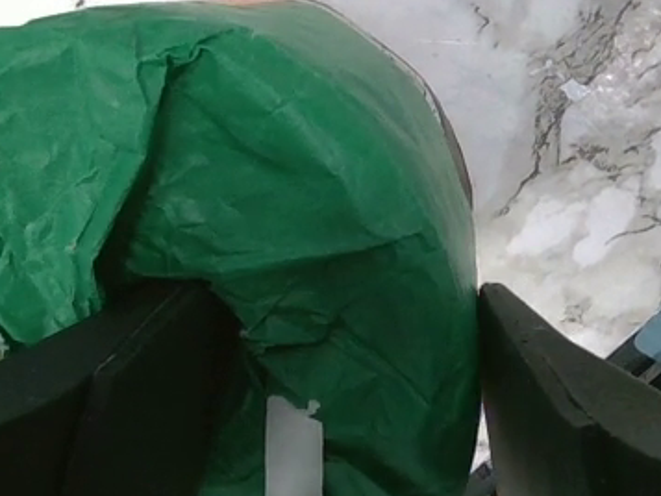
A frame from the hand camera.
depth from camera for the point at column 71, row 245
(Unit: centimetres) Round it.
11 centimetres
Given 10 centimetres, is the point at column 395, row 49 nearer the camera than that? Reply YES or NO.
NO
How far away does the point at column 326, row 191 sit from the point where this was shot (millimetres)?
107 millimetres
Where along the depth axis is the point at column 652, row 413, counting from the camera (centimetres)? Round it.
8 centimetres
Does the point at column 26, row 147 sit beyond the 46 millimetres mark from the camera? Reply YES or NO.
YES
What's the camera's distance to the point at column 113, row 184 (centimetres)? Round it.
10 centimetres
